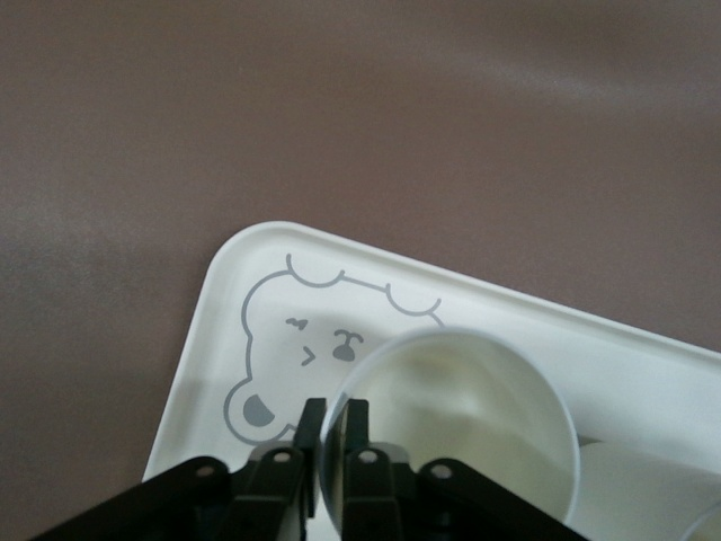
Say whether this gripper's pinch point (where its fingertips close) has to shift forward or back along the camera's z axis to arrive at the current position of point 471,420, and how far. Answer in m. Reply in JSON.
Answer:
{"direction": "forward", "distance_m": 0.030}

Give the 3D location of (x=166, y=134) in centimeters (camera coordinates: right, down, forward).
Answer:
(-9.5, -6.7, 20.7)

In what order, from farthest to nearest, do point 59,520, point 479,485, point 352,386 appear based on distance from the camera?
point 59,520 → point 352,386 → point 479,485

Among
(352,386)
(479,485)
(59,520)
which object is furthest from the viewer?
(59,520)

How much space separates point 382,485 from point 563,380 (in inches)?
6.15

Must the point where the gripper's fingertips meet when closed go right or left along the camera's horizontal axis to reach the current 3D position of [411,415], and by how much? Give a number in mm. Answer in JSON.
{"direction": "right", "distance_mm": 33}

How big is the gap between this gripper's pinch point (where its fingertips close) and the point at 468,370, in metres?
0.066

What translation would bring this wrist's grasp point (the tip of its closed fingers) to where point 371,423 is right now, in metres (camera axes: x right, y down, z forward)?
(0.014, 0.007, 0.042)

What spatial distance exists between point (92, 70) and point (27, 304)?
113 millimetres

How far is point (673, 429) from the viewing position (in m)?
0.231

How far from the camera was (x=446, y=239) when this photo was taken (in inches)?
8.76

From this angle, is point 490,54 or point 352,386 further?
point 490,54

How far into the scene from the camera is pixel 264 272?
206 millimetres

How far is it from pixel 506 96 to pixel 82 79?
0.210 m

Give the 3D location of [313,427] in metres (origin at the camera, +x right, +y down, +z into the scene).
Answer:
(-0.016, 0.049, 0.139)

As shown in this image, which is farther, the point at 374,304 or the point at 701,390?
the point at 701,390

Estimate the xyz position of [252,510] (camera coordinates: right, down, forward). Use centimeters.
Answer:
(-2.3, 4.9, 9.0)

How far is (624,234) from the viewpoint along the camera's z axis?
236 millimetres

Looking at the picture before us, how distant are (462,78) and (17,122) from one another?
0.707 ft

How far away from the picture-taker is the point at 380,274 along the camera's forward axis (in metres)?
0.214

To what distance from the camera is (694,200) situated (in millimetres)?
243

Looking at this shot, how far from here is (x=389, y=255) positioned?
0.686 ft

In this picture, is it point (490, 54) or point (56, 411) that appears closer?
point (56, 411)

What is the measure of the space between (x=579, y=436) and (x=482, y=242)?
0.112m

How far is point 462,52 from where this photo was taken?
229mm

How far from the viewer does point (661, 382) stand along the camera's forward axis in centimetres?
23.2

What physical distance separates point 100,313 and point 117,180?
62 mm
